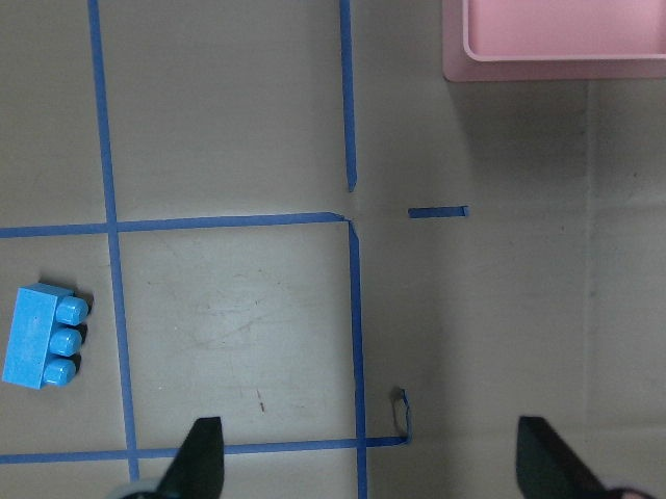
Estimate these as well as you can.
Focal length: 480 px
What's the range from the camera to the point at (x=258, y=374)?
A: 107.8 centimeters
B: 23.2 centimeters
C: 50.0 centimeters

C: 50.0 centimeters

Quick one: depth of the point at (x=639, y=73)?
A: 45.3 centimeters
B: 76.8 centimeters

A: 45.3 centimeters

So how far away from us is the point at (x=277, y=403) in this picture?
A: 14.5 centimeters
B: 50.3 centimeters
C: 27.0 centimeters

B: 50.3 centimeters

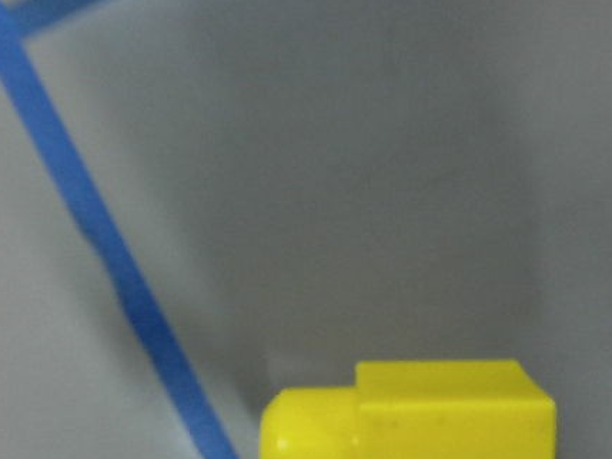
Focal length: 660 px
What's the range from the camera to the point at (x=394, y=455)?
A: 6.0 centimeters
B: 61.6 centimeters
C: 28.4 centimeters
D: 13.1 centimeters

D: 13.1 centimeters

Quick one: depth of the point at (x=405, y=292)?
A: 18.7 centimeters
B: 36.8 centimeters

A: 18.7 centimeters

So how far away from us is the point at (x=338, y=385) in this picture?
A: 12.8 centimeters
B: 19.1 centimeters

B: 19.1 centimeters

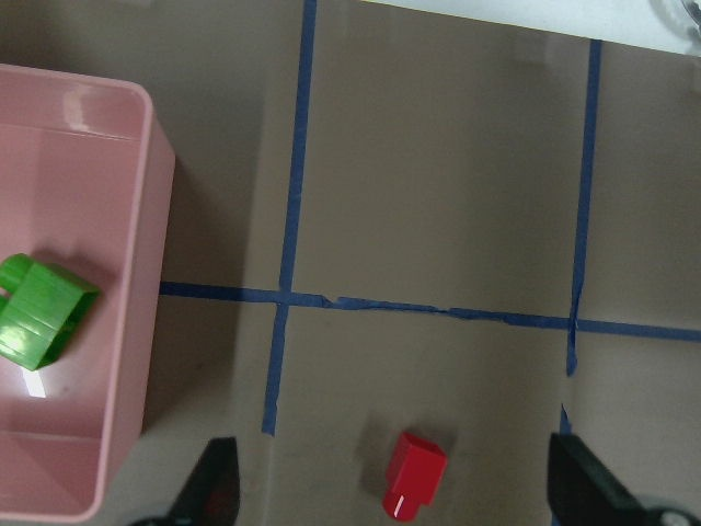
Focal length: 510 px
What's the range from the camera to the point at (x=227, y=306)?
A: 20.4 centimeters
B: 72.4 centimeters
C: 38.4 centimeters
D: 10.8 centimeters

C: 38.4 centimeters

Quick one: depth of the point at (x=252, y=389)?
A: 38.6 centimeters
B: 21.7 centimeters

A: 38.6 centimeters

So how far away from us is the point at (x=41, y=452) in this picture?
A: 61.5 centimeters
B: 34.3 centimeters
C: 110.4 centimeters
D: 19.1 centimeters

B: 34.3 centimeters

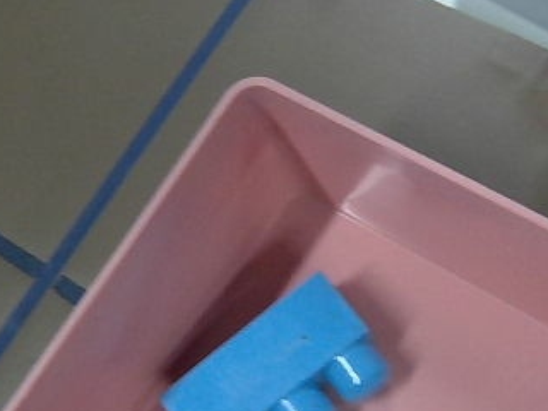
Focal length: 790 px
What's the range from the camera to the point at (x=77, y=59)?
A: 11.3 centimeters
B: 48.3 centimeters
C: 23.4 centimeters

B: 48.3 centimeters

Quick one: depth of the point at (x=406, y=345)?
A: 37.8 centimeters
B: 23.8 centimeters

A: 37.8 centimeters

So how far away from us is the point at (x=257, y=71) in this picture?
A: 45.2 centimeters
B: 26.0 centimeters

A: 45.2 centimeters

